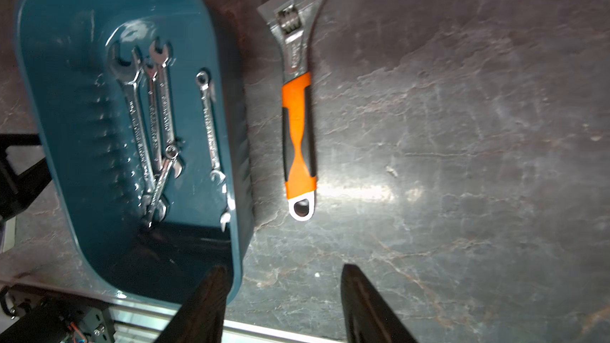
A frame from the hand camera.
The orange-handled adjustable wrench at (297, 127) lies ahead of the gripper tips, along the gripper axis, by 11.6 cm.
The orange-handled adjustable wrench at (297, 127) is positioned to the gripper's right.
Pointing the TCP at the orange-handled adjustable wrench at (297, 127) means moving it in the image up.
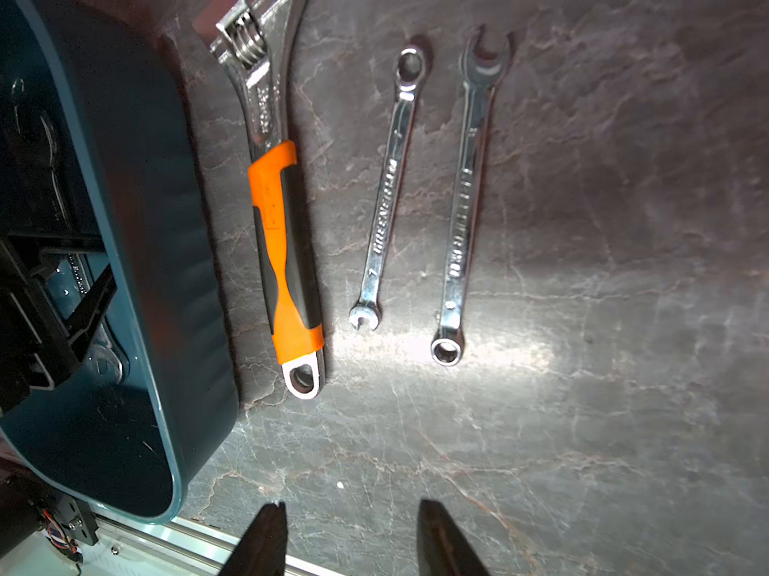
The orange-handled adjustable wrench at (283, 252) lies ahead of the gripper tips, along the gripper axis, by 10.2 cm.
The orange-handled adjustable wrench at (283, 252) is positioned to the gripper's left.
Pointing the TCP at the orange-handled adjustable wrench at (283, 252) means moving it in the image up.
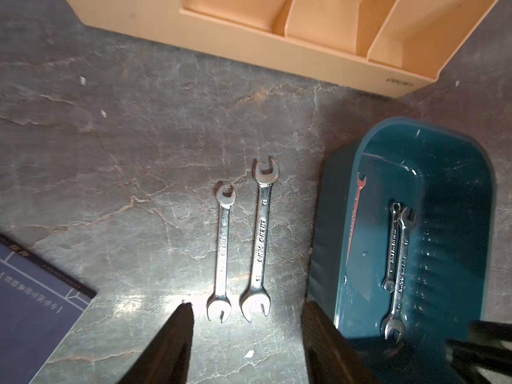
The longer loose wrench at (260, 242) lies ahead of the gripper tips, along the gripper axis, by 10.8 cm.
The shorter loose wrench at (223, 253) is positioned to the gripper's left.
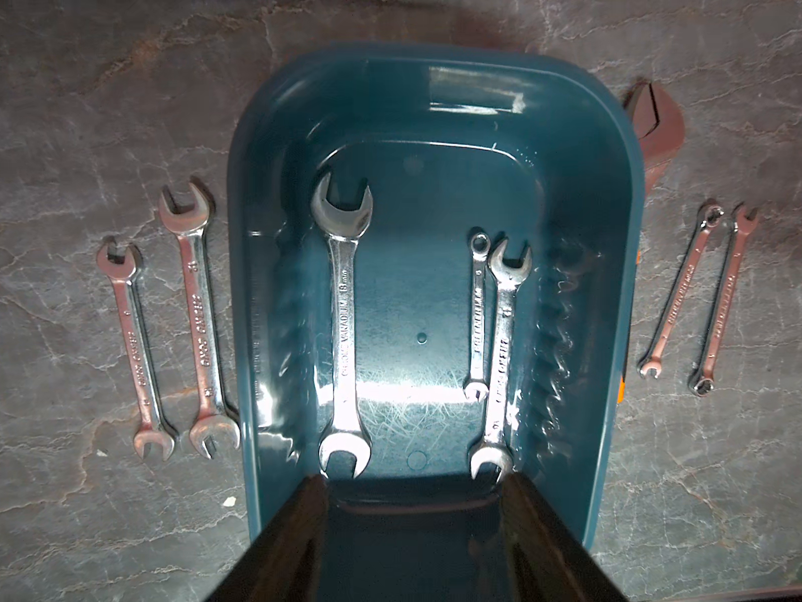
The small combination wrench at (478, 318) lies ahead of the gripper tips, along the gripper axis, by 11.6 cm.
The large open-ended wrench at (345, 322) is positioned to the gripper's left.
